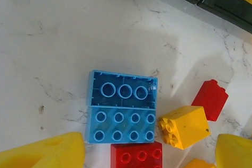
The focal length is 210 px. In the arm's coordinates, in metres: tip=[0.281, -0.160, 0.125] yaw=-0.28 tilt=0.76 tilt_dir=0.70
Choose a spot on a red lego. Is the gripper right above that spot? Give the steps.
Red lego: at (137, 162)
Where the gripper would land: (98, 122)
Error right in the image ~ 0.037 m
Error up in the image ~ -0.038 m
Image right, in the arm's axes = (cos(yaw), sin(yaw)) = (cos(-0.28), sin(-0.28)) = (0.961, -0.276)
Image up, in the arm's axes = (-sin(yaw), cos(yaw)) = (0.276, 0.961)
Move = error right * image right + error up * image up = 0.037 * (0.961, -0.276) + (-0.038) * (0.276, 0.961) = (0.025, -0.047) m
Target = tip + move = (0.281, -0.160) + (0.025, -0.047) = (0.306, -0.207) m
Distance to move = sqrt(0.025**2 + (-0.047)**2) = 0.053 m
Lined up (within 0.02 m)? 0.053 >= 0.02, so no
